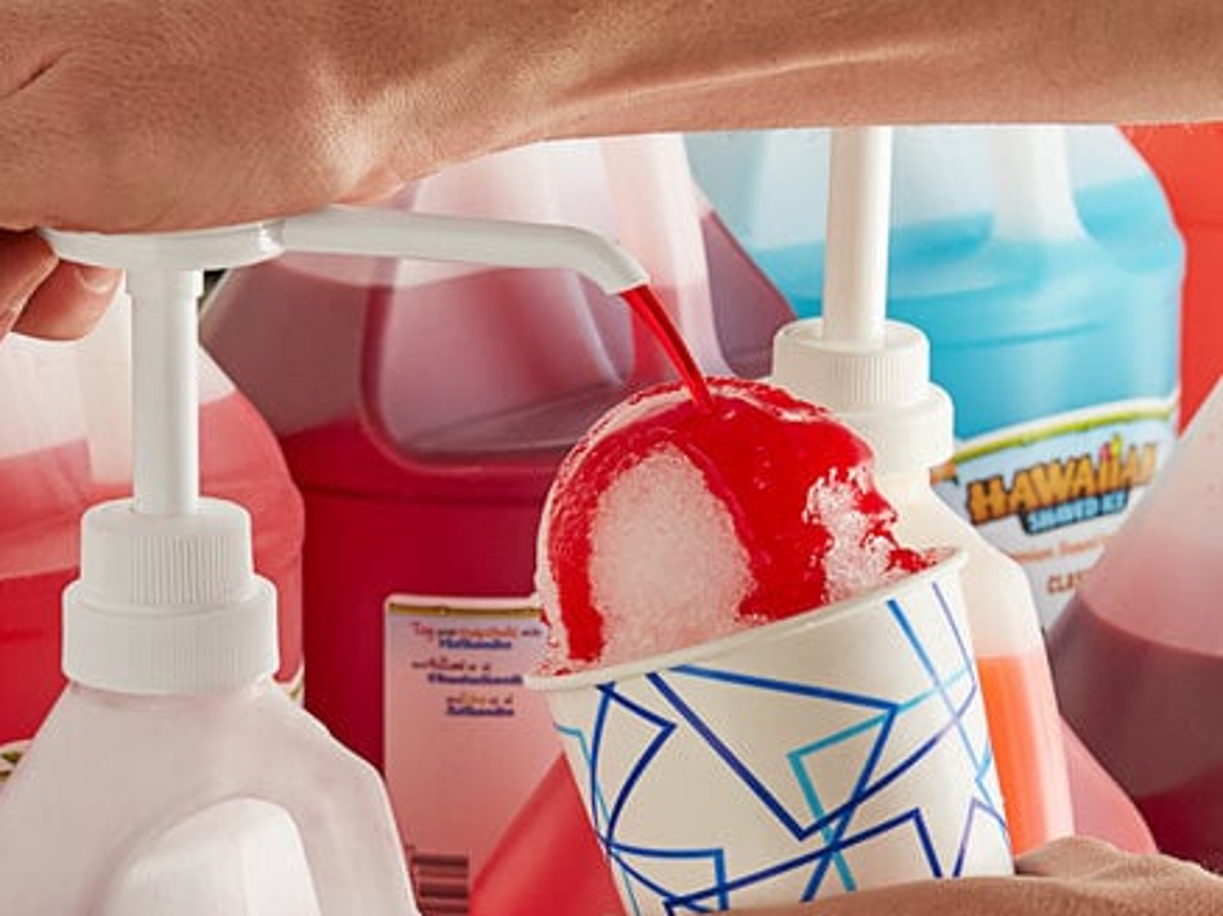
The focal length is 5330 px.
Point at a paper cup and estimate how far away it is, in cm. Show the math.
Pixel: (788, 761)
Edge pixels: (593, 822), (978, 710)
Span in pixels = √((978 − 593)² + (822 − 710)²) = 401 px
True span ≈ 7.7 cm
Depth = focal length × true span ÷ span in pixels = 5330 × 7.7 ÷ 401 = 102.3 cm
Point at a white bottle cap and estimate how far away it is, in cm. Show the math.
Pixel: (168, 601)
Edge pixels: (65, 599), (275, 607)
Span in pixels = √((275 − 65)² + (607 − 599)²) = 210 px
True span ≈ 4.2 cm
Depth = focal length × true span ÷ span in pixels = 5330 × 4.2 ÷ 210 = 106.6 cm
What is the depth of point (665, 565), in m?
1.026
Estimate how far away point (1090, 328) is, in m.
1.460
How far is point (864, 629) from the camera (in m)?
1.013
